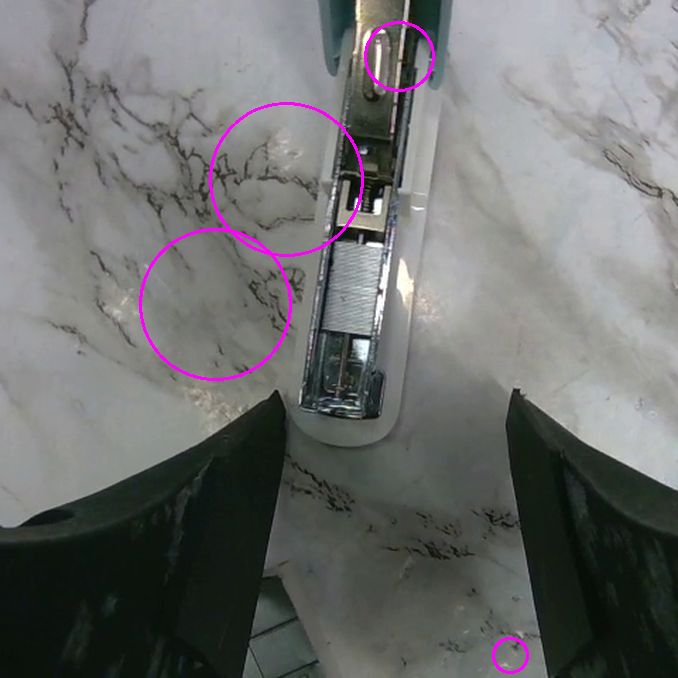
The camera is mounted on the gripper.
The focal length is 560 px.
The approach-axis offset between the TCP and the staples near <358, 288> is 1.4 cm.
